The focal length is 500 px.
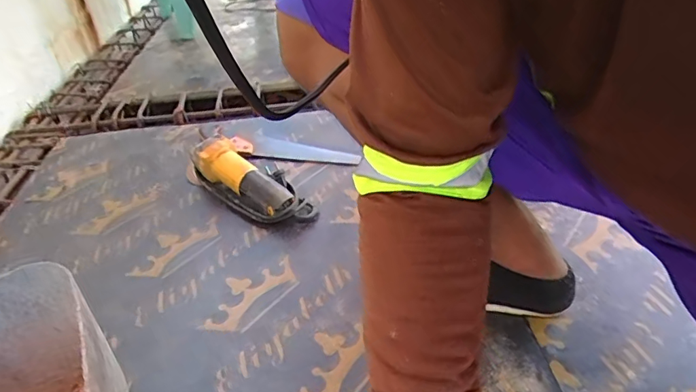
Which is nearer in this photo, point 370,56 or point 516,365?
point 370,56

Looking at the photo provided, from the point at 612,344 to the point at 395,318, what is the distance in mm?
416

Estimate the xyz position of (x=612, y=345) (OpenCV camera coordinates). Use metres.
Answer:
(0.326, 0.184, 0.611)

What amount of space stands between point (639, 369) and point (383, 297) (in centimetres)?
41.7

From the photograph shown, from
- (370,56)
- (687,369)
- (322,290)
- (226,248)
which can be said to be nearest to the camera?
(370,56)

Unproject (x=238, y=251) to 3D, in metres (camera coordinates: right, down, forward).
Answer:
(-0.178, 0.090, 0.806)

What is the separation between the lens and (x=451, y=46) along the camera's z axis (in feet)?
0.894

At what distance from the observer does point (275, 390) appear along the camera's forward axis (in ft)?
1.928

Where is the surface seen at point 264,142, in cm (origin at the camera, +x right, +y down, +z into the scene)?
(-18.1, -11.6, 107.9)

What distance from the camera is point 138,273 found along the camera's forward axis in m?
0.790

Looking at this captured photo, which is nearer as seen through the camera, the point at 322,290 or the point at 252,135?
the point at 322,290

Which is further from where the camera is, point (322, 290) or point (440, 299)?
point (322, 290)

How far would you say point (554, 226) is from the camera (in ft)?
2.616

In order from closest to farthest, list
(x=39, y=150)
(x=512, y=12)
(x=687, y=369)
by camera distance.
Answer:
(x=512, y=12) < (x=687, y=369) < (x=39, y=150)

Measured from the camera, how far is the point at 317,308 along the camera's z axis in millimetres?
698

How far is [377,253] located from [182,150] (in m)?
0.886

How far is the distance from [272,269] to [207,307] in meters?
0.109

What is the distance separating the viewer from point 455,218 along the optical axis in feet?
1.134

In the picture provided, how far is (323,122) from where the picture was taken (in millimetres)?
1130

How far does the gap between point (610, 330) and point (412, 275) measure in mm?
429

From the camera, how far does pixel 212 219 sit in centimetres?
87.8

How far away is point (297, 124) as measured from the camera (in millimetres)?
1120

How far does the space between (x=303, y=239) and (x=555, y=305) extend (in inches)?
15.57
